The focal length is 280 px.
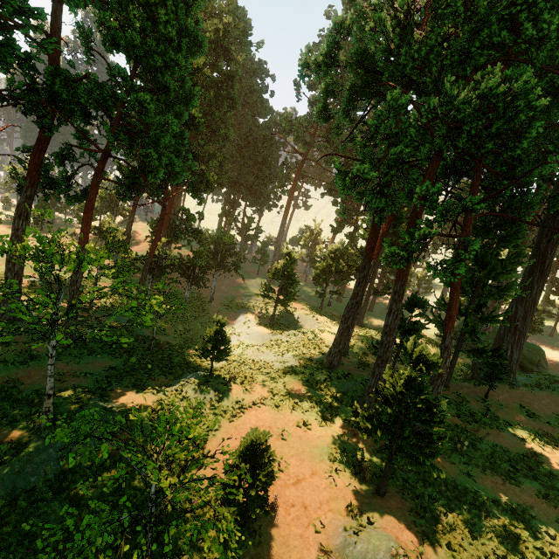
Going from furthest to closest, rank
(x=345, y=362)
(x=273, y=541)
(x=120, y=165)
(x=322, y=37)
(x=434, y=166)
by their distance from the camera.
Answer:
(x=322, y=37) > (x=120, y=165) > (x=345, y=362) > (x=434, y=166) > (x=273, y=541)

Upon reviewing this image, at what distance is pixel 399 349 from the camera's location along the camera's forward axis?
1811 cm

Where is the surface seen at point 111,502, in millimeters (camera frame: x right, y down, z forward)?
(-5339, 7086, 8875)

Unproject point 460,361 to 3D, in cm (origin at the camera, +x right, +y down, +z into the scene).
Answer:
(1711, 771, 2639)

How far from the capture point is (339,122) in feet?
63.1

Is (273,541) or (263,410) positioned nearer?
(273,541)

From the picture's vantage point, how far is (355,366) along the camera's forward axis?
19.8m

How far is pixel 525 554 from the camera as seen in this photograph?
371 inches

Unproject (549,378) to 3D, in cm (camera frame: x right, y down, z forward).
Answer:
(2439, 894, 2522)

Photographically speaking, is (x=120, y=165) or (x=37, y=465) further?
(x=120, y=165)

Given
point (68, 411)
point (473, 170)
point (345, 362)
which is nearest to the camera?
point (68, 411)

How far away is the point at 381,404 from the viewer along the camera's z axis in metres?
9.93

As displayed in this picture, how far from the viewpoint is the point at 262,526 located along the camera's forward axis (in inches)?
360

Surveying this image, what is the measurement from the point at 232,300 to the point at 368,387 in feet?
84.0

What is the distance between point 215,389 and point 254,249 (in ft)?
191

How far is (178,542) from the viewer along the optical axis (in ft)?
27.1

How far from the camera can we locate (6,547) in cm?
741

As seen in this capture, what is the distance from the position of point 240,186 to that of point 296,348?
3221cm

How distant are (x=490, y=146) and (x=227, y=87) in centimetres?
3063

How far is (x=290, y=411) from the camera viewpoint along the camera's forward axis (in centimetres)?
1452

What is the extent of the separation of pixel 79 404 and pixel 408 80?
2217cm

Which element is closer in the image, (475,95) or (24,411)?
(475,95)

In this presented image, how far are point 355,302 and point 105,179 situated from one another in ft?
55.9
